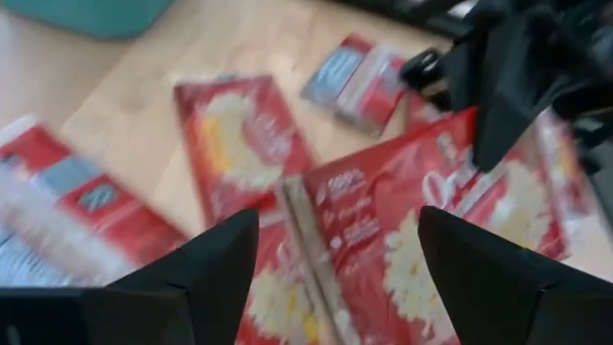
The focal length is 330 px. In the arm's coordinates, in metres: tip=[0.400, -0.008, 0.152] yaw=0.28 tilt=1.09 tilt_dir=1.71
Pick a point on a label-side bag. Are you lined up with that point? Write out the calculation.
Label-side bag: pixel (246, 144)
Going straight down, the gripper lands at: (268, 338)
Offset right in the image: about -0.035 m
Offset up in the image: about 0.161 m
Image right, in the arm's axes = (cos(yaw), sin(yaw)) = (cos(0.28), sin(0.28)) = (0.961, 0.276)
Image up, in the arm's axes = (-sin(yaw), cos(yaw)) = (-0.276, 0.961)
Move = offset right * image right + offset up * image up = -0.035 * (0.961, 0.276) + 0.161 * (-0.276, 0.961) = (-0.078, 0.145) m
New position = tip + move = (0.400, -0.008) + (-0.078, 0.145) = (0.322, 0.137) m
Length of the move = sqrt((-0.078)^2 + 0.145^2) = 0.165 m
Lined up (within 0.02 m)? 0.165 >= 0.02, so no
